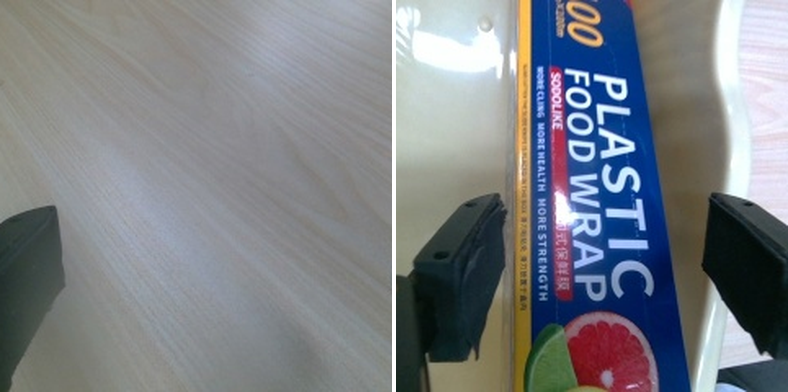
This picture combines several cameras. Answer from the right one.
Query: What's the depth of the spot at x=542, y=188 in this frame?
(a) 10 cm (b) 30 cm (c) 21 cm (d) 14 cm
Result: a
Query: If I'm looking through this camera, how far away is the box at x=601, y=164?
(a) 20 cm (b) 11 cm
Result: b
Query: Length of the straight line joining the spot at x=594, y=144 and the spot at x=604, y=368?
(a) 6 cm (b) 11 cm
Result: a
